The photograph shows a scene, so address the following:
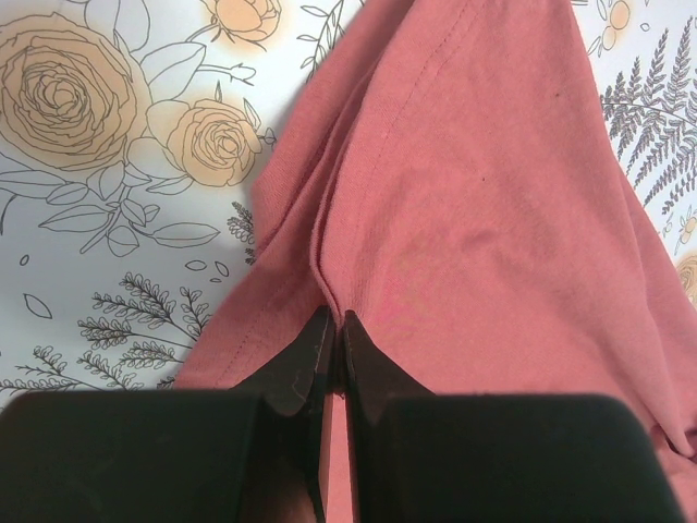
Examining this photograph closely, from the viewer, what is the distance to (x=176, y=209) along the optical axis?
135mm

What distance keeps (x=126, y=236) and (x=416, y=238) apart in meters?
0.106

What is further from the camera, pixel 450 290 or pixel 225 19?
pixel 450 290

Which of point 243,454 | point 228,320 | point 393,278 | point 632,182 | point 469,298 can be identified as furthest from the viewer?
point 632,182

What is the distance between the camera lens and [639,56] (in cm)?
20.0

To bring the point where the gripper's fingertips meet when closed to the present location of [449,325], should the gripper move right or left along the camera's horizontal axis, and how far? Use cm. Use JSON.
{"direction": "right", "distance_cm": 5.2}

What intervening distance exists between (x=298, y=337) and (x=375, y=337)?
0.075 metres

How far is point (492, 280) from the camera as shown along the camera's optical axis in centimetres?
19.9

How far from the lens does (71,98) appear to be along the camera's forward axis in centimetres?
11.4

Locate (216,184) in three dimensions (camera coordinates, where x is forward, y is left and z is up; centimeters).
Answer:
(13.7, 4.0, 2.6)

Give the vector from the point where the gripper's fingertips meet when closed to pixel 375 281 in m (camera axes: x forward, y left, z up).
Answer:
(0.018, -0.015, 0.012)

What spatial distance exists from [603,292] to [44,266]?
0.242 meters

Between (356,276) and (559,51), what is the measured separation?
0.392 feet

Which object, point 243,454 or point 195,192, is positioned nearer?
point 243,454

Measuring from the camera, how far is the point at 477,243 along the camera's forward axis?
187 millimetres

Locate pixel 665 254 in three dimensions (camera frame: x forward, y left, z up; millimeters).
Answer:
(244, -189, 6)

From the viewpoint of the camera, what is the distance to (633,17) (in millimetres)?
190

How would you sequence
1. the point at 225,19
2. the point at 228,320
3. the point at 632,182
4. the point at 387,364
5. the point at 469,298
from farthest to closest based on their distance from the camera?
the point at 632,182 > the point at 469,298 > the point at 228,320 > the point at 225,19 > the point at 387,364

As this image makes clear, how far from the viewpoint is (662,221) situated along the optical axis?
0.254 m

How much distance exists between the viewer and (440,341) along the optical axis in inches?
7.85

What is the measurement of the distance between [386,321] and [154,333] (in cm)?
9.0

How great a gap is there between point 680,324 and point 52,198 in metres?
0.351

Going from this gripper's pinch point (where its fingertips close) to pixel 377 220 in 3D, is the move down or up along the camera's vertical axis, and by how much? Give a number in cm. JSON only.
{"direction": "up", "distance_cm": 3.5}

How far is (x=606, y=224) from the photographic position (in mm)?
203

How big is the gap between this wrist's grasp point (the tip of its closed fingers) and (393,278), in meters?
0.036

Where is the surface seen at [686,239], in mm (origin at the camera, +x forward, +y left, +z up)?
(272, -224, 17)

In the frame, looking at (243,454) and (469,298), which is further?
(469,298)
